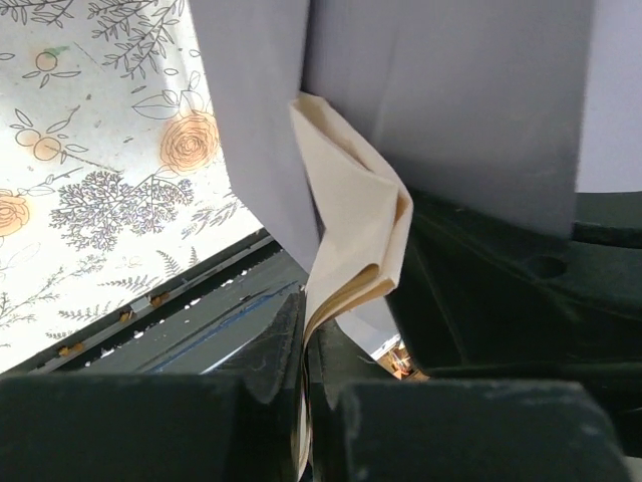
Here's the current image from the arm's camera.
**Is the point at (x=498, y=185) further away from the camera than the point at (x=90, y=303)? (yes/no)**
No

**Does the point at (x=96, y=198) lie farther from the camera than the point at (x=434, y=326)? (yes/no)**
Yes

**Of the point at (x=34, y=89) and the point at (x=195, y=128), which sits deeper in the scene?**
The point at (x=195, y=128)

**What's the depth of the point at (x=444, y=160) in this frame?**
About 12.3 cm

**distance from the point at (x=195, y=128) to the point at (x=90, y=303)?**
About 14.0 cm

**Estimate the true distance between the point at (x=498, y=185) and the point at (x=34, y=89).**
About 19.1 cm

